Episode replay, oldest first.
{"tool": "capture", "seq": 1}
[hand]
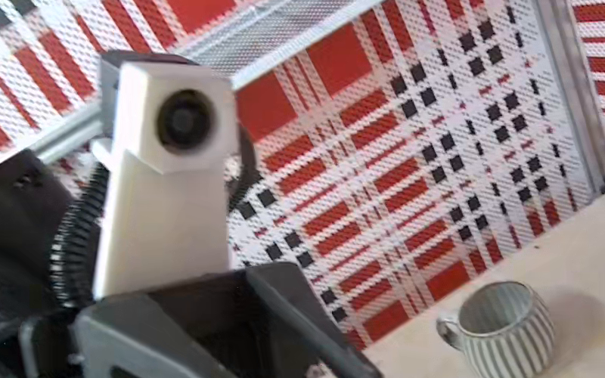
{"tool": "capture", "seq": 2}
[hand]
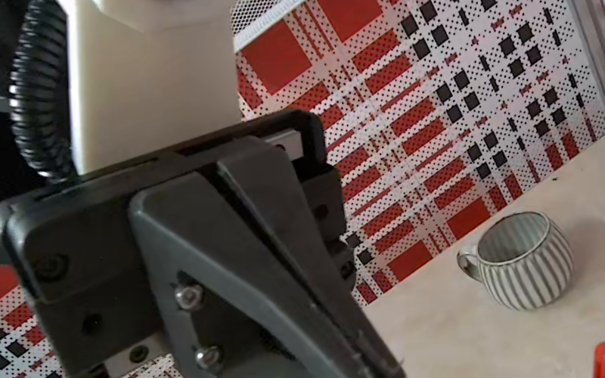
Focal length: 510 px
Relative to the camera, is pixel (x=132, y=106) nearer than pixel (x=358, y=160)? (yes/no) Yes
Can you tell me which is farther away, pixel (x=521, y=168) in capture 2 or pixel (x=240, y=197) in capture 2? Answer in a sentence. Pixel (x=521, y=168) in capture 2 is deeper.
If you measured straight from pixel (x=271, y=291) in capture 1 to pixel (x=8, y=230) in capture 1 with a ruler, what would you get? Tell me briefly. About 0.119 m, straight-line.
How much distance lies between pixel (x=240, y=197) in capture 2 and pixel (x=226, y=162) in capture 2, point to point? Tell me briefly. Looks like 0.013 m.
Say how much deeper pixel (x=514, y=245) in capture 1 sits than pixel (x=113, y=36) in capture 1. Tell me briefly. Around 0.121 m deeper.
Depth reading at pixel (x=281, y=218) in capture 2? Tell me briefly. Roughly 0.138 m from the viewpoint.
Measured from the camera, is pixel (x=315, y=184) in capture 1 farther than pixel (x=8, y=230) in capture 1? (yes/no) Yes
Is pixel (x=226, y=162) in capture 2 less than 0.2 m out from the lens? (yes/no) Yes
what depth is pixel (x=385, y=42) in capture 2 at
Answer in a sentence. It's roughly 0.697 m from the lens.
